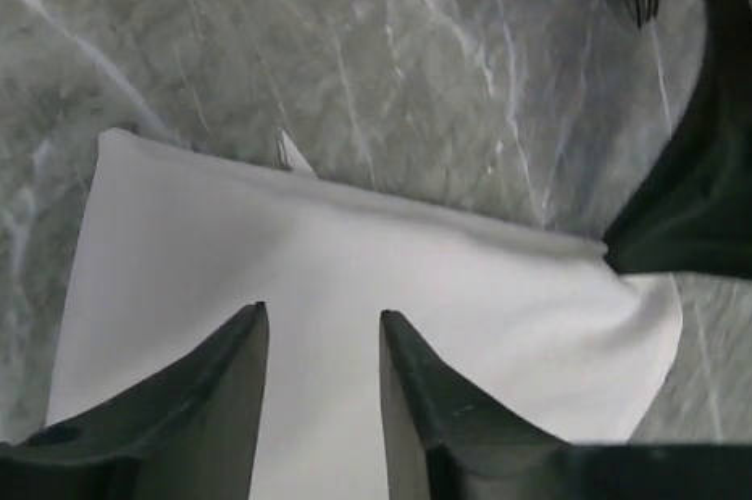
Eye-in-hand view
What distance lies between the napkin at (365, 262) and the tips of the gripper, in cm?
9.7cm.
